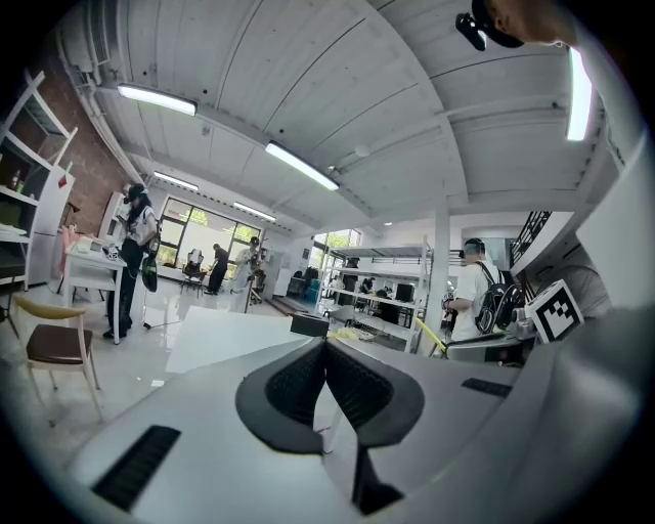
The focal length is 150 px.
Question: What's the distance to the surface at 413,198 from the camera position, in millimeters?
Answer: Approximately 2525mm.

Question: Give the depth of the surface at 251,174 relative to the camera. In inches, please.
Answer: The depth is 110.3in.

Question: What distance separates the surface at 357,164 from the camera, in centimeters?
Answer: The camera is 209.9cm from the surface at 357,164.

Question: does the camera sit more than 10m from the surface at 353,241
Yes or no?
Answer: no

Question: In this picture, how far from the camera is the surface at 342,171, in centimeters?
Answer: It's 232.1cm away.

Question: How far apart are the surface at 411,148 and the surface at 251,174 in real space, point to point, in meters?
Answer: Approximately 2.966m.

